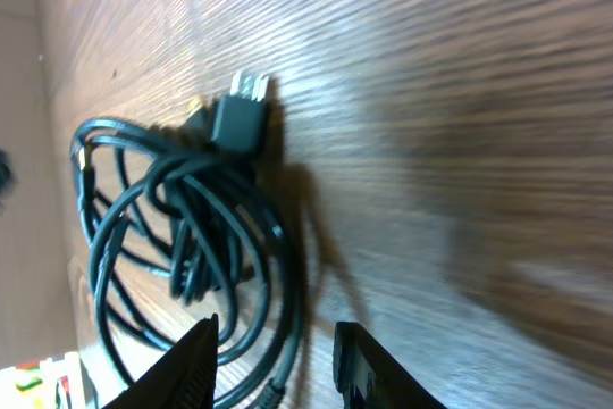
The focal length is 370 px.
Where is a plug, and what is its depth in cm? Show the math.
Position in the image: (243, 109)
Edge pixels: (216, 110), (266, 117)
Size in the image = √((266 − 216)² + (117 − 110)²) = 50 px
Physical size ≈ 2.1 cm
Distance from the camera = focal length × physical size / size in the image = 370 × 2.1 / 50 = 15.5 cm
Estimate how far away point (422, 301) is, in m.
0.110
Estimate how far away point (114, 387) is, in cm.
51.4
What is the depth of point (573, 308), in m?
0.080
